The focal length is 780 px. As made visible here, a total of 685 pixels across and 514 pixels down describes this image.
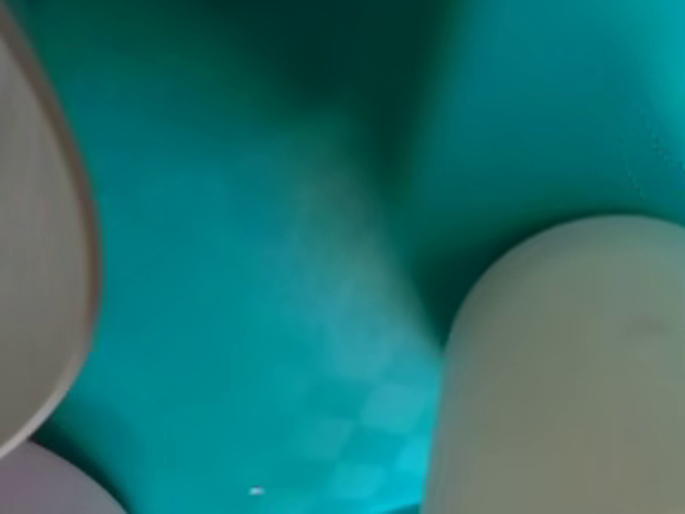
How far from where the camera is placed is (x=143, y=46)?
0.375 ft

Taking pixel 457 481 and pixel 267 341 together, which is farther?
pixel 267 341

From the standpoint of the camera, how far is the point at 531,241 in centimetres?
13.2

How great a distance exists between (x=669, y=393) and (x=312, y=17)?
0.070 metres

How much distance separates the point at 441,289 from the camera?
0.141 m

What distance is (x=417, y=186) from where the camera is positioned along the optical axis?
0.419 feet

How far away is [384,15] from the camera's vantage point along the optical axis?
112 millimetres

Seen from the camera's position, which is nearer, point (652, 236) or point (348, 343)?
point (652, 236)

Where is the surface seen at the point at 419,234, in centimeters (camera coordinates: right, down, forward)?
(1.4, -0.4, 13.3)

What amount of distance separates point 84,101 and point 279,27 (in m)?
0.031

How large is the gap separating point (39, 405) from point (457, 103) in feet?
0.240

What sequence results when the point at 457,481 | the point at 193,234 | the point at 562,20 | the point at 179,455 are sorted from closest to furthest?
the point at 457,481 → the point at 562,20 → the point at 193,234 → the point at 179,455

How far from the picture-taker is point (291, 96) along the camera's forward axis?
0.389 ft

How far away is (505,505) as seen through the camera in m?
0.079

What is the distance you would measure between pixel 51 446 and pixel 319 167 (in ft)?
0.280

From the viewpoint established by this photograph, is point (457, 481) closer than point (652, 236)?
Yes

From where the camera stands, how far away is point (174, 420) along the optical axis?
0.521 feet

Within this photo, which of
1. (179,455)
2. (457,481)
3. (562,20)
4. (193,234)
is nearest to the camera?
(457,481)

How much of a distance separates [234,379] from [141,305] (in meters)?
0.024

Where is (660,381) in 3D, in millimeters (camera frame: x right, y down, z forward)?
(36, 14, 84)

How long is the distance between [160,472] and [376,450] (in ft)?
0.155

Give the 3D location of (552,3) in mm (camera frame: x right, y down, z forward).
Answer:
(30, -36, 111)

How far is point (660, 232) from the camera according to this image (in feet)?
0.410
